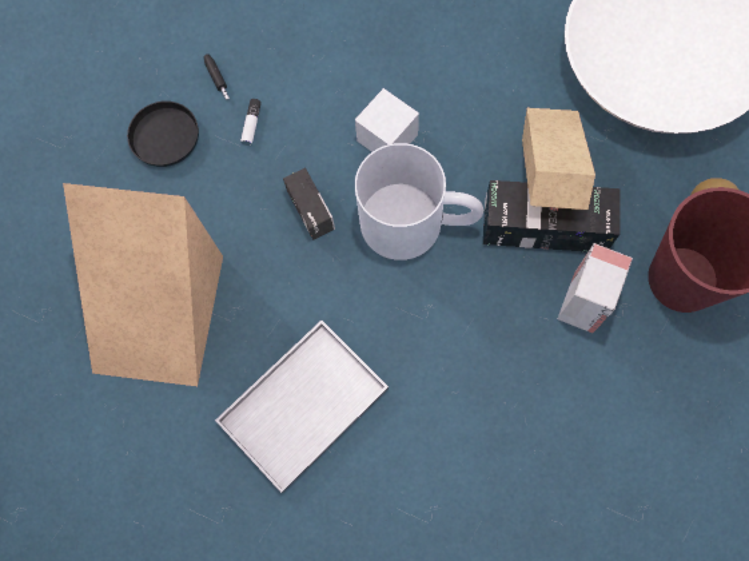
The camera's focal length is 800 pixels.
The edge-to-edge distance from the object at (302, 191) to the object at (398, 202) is 1 in.
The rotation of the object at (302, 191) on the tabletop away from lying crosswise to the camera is 63°.
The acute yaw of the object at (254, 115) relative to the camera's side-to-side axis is 81°.
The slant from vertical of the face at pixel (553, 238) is 0°.
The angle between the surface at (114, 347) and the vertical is 41°.
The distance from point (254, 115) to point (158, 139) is 4 in.
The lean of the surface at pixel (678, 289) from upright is 8°.
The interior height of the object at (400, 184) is 3 in.
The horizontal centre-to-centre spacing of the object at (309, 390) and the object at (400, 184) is 7 in.
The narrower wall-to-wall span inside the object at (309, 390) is 3 in.
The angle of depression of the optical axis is 72°.
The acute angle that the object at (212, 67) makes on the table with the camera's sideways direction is 64°.
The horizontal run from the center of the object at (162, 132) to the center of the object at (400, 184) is 9 in.
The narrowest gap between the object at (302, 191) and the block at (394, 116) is 2 in.
